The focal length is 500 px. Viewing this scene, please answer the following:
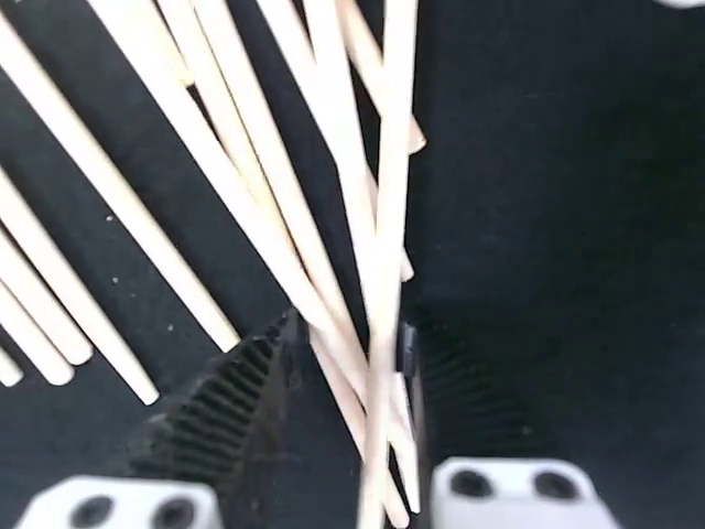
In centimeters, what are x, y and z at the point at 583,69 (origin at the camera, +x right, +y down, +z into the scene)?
(5.0, -4.0, 10.7)

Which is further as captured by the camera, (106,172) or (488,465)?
(106,172)

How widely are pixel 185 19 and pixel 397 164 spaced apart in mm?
51

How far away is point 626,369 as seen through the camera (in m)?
0.137

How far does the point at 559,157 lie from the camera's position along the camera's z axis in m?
0.114

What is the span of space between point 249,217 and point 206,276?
20 mm

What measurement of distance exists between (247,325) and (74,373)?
0.047 meters

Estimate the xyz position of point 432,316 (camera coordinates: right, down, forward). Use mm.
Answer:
(21, 15, 123)

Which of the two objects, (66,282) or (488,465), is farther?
(66,282)

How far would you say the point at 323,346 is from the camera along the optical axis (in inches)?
5.05

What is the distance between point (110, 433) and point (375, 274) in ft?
0.284

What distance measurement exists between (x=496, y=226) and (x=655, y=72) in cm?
4.6

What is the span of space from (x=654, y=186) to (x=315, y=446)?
4.33 inches

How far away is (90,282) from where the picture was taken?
120mm

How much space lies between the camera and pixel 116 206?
11.2cm

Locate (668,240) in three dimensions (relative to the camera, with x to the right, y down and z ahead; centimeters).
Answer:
(7.8, -0.4, 12.2)

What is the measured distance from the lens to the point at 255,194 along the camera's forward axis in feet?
0.371

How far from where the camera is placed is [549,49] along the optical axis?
0.344ft

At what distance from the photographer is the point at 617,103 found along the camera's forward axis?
11.0 centimetres

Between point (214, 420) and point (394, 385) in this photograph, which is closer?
point (214, 420)

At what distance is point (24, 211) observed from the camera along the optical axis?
111mm
